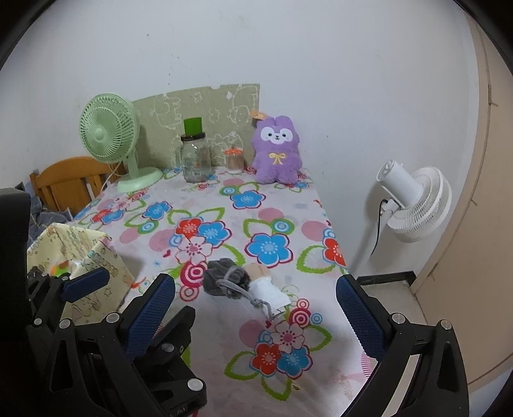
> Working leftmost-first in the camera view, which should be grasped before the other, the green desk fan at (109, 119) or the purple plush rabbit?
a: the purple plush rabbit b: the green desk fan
b
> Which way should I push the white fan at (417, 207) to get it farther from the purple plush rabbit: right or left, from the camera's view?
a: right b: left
a
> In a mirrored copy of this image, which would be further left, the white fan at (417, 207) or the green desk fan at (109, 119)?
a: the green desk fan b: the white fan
b
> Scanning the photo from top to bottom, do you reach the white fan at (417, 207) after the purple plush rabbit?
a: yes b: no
a
